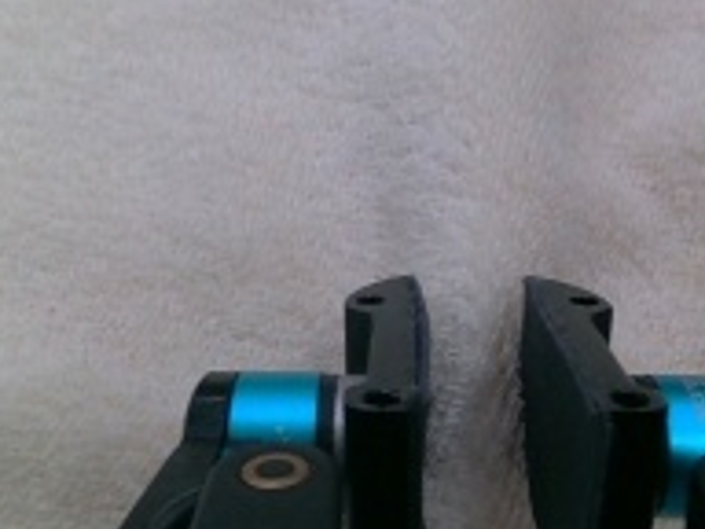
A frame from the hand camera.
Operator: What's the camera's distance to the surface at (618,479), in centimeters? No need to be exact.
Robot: about 7 centimeters
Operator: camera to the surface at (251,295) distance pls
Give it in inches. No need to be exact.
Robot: about 5 inches
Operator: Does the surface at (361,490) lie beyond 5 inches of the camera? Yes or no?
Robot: no
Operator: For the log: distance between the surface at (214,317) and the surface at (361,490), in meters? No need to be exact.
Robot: about 0.07 meters
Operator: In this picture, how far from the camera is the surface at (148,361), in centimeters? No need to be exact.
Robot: about 13 centimeters
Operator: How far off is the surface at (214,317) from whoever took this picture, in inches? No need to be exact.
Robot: about 5 inches
